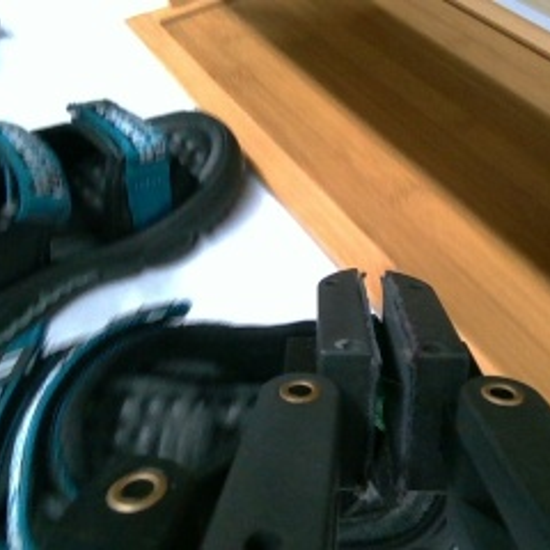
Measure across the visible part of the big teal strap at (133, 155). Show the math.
Physical size ≈ 5.5 cm
Opposite edges: (104, 102), (166, 212)
Size in the image = √((166 − 104)² + (212 − 102)²) = 126 px
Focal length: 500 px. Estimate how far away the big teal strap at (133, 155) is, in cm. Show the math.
Depth = focal length × physical size ÷ size in the image = 500 × 5.5 ÷ 126 = 21.8 cm
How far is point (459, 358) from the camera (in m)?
0.077
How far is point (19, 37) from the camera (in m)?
0.380
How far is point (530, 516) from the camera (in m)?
0.051
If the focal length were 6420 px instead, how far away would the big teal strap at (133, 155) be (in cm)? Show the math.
Depth = focal length × physical size ÷ size in the image = 6420 × 5.5 ÷ 126 = 280.2 cm
